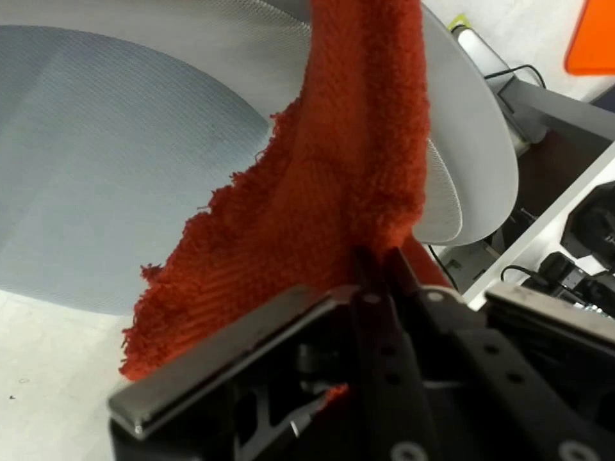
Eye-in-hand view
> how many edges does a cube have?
twelve
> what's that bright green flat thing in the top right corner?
it's orange, not green
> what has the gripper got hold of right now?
a reddish-orange fuzzy cloth
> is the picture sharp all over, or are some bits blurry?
the gripper parts up close look a bit blurry, while much of the rest is fairly clear.
> What's the straight distance from the surface at 66,73 over to the orange towel at 337,161, in meters? Return JSON.
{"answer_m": 0.570}
> Does the surface at 16,326 fall at a range of less than 3 metres from the camera? Return JSON.
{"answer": true}
> Please report the distance between the lens and the orange towel at 337,161. Report lengths in meters. Return JSON.
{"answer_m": 0.177}
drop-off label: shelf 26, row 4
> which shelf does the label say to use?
shelf 26
